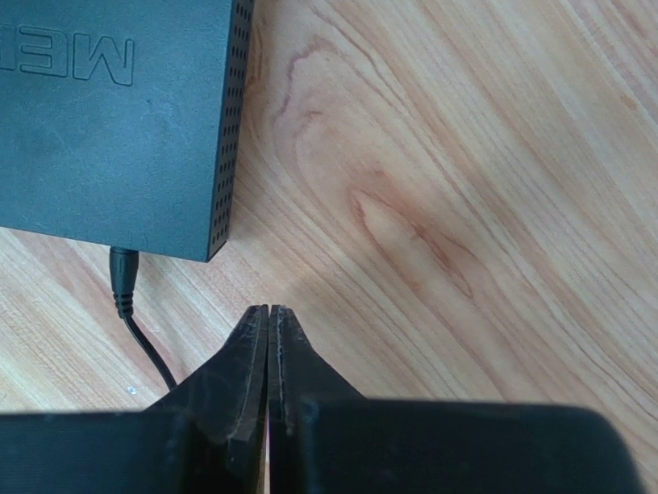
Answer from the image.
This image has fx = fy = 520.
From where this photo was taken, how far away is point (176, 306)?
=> It's about 17 cm away.
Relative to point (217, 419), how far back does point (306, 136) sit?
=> Approximately 8 cm.
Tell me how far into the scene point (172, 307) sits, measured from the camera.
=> Maybe 17 cm.
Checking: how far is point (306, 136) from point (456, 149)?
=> That's roughly 4 cm.
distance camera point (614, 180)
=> Looks like 16 cm.
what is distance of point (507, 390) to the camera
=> Somewhere near 17 cm.
